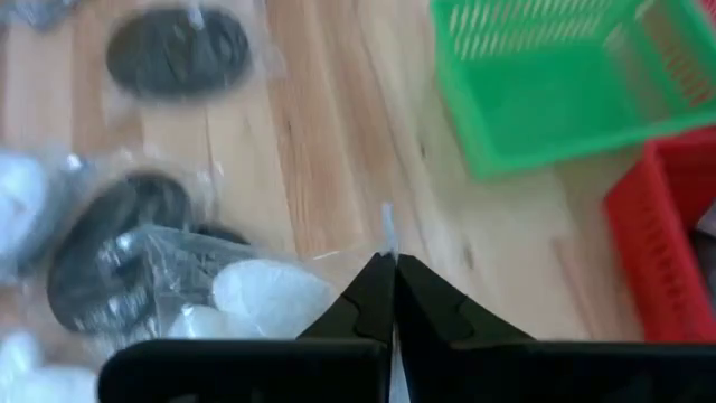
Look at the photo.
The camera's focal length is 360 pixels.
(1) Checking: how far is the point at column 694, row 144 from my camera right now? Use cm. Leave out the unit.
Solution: 18.5
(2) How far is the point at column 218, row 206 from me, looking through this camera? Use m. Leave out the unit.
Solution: 0.230
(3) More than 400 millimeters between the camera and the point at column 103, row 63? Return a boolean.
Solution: false
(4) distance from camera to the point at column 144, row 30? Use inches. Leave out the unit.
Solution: 10.4
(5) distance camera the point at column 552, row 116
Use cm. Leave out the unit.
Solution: 25.2
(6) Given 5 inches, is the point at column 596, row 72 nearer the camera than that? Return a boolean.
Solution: false
